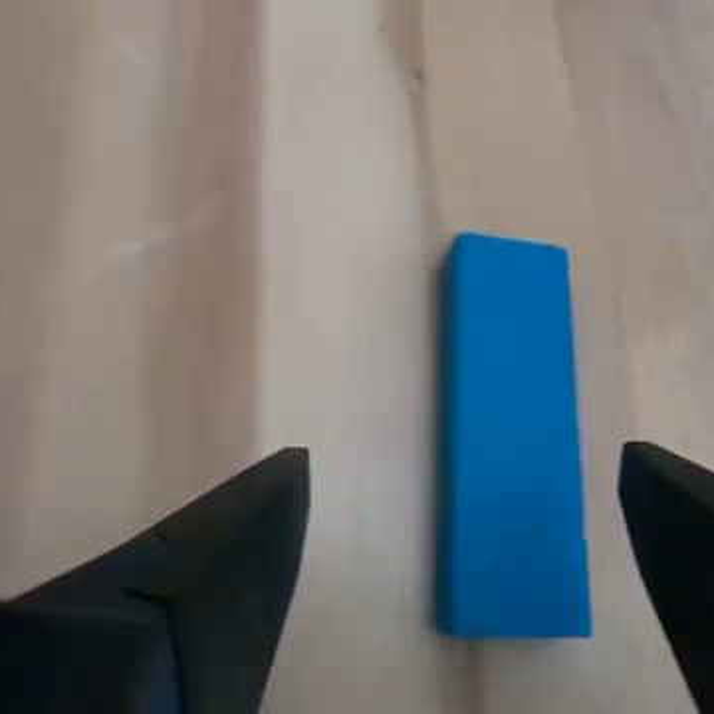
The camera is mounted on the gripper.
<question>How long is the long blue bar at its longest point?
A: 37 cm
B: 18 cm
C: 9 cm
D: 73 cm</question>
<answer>C</answer>
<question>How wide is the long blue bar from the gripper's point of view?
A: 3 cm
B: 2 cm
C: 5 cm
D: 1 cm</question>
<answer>A</answer>
